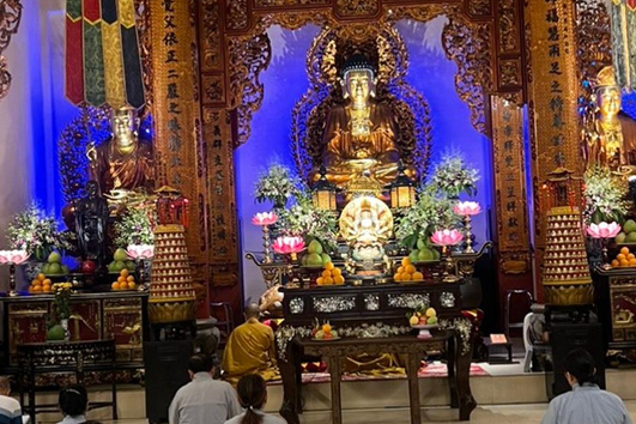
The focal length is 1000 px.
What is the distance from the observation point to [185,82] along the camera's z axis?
30.7 feet

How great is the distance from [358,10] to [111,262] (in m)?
3.69

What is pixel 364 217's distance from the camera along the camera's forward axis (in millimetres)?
10296

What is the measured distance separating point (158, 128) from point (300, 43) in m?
3.78

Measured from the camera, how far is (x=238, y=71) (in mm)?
9855

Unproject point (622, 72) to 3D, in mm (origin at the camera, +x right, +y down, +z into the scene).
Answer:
(1989, -912, 6484)

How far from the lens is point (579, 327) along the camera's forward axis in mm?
8530

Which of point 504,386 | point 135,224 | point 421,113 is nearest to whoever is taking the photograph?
point 504,386

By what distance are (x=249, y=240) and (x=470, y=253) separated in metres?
3.22

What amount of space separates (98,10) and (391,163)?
5304 millimetres

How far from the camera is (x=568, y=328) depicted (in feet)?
28.0

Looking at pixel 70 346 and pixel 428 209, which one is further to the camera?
pixel 428 209

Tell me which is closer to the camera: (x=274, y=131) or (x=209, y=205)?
(x=209, y=205)

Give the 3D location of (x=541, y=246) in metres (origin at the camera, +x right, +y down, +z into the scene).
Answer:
(2.07, 0.32, 9.25)

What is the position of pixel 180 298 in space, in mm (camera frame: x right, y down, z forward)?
(-1210, 762, 8857)

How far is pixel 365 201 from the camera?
10376mm

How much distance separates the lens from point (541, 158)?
9.08m

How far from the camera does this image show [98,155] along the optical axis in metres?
11.4

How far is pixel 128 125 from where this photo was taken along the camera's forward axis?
11.2 m

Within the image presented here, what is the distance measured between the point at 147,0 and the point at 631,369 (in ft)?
18.3

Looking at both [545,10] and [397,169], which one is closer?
[545,10]

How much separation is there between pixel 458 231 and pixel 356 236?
3.39 ft

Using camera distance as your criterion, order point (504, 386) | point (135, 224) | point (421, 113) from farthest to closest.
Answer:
point (421, 113) > point (135, 224) > point (504, 386)
